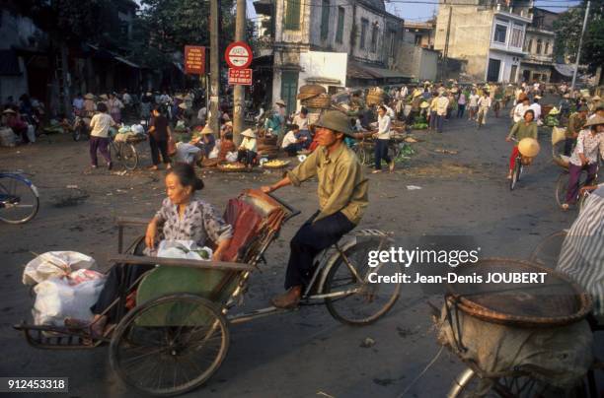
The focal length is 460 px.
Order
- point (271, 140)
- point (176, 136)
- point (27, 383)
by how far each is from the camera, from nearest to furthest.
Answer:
1. point (27, 383)
2. point (271, 140)
3. point (176, 136)

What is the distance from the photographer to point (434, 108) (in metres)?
19.7

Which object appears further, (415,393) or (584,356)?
(415,393)

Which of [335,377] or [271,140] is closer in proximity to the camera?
[335,377]

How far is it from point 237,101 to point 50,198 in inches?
221

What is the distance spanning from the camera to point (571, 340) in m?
2.10

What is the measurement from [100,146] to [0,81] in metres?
10.4

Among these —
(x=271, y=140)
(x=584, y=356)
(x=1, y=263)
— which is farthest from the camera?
(x=271, y=140)

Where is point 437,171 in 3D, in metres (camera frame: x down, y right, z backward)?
(-0.68, 3.39, -11.57)

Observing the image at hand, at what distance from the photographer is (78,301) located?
121 inches

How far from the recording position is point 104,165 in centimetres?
1113

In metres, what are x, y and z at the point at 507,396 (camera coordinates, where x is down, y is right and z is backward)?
(0.99, 1.03, -2.33)

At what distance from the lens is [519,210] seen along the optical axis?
8172 millimetres

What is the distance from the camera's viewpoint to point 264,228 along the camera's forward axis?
344cm

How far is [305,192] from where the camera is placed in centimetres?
897

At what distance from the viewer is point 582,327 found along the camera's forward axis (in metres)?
2.16

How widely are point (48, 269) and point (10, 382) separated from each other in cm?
79

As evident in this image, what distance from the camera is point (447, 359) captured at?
3645mm

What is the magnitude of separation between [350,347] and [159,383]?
1.49 meters

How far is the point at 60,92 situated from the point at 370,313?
769 inches

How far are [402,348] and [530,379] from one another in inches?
57.1

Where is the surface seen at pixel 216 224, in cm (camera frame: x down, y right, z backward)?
(19, -64, -350)

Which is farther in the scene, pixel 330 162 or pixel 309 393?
pixel 330 162
